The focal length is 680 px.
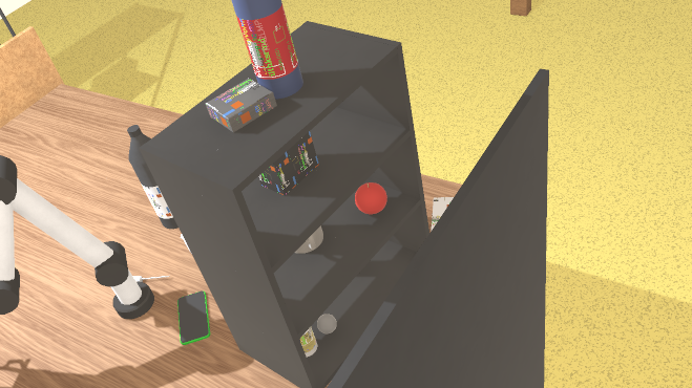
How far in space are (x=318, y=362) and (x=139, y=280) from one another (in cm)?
55.8

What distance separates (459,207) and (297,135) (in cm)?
30.9

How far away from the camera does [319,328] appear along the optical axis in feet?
4.808

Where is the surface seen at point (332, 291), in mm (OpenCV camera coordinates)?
(-27, 188, 1324)

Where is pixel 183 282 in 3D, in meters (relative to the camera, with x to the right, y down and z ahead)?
(-0.406, 0.221, 1.701)

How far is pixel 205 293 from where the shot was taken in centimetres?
165.1

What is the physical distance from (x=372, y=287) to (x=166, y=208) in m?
0.616

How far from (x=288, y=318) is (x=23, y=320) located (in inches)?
33.88

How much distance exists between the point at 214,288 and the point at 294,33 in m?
0.526

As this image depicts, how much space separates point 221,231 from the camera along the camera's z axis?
3.729ft

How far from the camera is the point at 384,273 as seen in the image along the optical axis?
1.582m

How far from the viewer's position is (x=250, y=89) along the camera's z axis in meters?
1.149

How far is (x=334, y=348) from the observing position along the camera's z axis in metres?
1.453

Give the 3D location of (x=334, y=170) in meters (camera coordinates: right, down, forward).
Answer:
(-0.022, -0.045, 1.295)

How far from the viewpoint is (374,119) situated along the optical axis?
1392mm

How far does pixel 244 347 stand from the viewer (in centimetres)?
148.3

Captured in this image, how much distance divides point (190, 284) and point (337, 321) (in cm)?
41.5

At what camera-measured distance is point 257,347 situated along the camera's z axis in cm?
142.0
